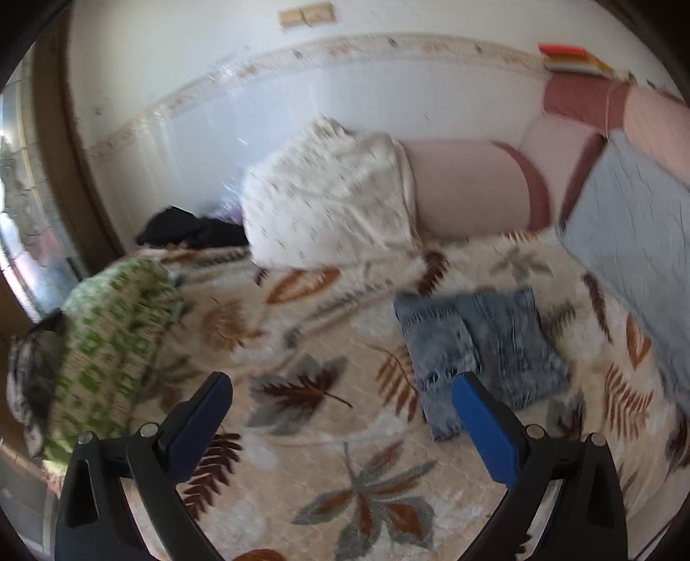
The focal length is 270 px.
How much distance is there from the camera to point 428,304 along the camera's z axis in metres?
0.364

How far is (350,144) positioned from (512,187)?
43.1 centimetres

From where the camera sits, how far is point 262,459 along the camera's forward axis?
26.8 centimetres

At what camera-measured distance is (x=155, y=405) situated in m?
0.323

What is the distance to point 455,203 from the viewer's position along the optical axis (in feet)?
1.853

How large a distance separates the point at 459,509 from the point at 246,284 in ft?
1.830

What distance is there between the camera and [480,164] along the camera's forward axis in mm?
555

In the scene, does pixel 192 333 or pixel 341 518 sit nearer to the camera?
pixel 341 518

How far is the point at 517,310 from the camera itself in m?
0.317

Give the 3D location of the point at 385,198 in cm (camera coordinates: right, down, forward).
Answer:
(9.6, -21.1, 53.4)

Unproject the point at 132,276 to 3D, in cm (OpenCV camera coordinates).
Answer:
(-39.2, -3.9, 38.6)

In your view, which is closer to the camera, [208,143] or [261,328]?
[261,328]

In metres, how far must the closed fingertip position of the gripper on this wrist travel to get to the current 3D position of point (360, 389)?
0.225

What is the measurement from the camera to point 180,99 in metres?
0.603

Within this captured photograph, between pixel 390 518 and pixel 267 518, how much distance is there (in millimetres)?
134

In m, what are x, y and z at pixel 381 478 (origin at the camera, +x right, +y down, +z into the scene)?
(0.044, 0.199, 0.238)

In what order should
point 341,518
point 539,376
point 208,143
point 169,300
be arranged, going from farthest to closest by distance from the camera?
point 208,143
point 169,300
point 539,376
point 341,518

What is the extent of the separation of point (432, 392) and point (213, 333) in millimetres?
385

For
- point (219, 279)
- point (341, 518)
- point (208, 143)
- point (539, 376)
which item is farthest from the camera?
point (208, 143)

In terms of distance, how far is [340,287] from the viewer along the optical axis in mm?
509

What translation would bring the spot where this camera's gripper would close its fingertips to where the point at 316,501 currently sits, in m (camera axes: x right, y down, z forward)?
(-0.026, 0.187, 0.094)

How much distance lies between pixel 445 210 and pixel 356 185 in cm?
22.3

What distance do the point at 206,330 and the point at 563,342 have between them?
0.637 meters

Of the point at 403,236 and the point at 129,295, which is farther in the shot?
the point at 403,236

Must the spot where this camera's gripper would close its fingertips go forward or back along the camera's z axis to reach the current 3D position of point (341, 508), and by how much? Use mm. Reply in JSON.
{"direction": "forward", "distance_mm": 85}

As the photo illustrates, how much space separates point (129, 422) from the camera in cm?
28.8

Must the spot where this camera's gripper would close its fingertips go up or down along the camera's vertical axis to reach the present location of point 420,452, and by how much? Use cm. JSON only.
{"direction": "down", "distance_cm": 14.2}
